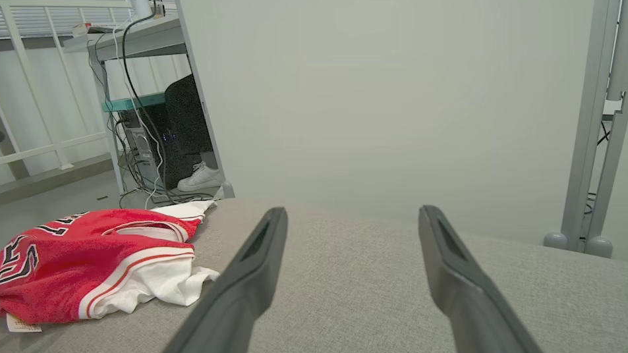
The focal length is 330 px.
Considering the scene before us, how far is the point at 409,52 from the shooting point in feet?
1.936

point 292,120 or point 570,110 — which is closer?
point 570,110

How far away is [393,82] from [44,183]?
2.305 m

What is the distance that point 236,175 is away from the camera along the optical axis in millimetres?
1071

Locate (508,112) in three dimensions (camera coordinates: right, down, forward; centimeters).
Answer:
(33.7, -11.0, 52.7)

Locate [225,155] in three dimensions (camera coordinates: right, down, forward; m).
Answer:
(-0.276, -0.066, 1.064)

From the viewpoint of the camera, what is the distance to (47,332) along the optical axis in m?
0.337

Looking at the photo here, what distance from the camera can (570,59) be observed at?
447mm

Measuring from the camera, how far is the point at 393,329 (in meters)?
0.258

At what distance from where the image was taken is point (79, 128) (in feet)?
7.540

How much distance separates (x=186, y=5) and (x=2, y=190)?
1.802m

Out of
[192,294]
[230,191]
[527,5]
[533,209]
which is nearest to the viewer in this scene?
[192,294]

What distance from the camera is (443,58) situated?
558 mm

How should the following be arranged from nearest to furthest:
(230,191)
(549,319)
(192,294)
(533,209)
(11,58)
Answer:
(549,319) → (192,294) → (533,209) → (230,191) → (11,58)

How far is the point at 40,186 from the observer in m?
2.076

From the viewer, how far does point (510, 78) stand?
19.90 inches

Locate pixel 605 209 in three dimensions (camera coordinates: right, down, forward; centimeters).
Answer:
(49.5, 5.8, 50.0)

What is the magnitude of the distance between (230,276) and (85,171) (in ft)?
8.672

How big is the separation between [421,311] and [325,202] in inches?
23.84

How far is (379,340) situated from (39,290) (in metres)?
0.328

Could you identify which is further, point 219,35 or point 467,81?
point 219,35

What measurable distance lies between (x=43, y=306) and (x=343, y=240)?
30.9 centimetres

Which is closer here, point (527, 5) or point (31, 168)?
point (527, 5)
